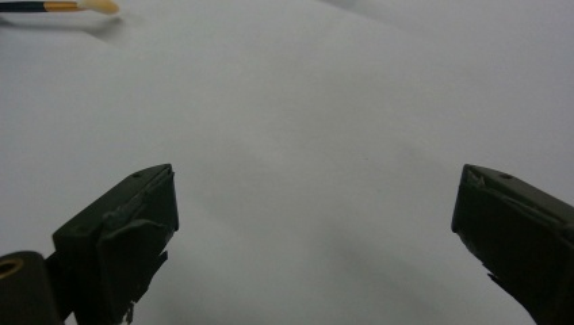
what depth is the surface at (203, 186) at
roughly 17.1 centimeters
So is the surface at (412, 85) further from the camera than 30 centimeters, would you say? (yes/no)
no
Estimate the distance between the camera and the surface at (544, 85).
roughly 17.9 centimeters
